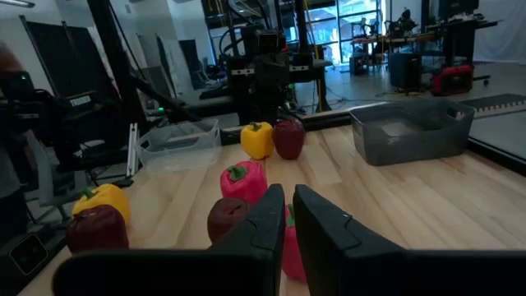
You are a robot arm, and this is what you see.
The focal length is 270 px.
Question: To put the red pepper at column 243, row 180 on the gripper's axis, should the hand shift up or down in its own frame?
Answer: Down

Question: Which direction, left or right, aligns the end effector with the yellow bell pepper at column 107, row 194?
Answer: Left

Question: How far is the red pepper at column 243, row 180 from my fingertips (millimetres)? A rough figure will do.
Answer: About 279 mm

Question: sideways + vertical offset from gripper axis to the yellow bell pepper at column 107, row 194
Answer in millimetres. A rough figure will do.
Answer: 252 mm to the left; 150 mm down

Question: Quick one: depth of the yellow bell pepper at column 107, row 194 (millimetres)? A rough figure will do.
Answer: About 406 mm

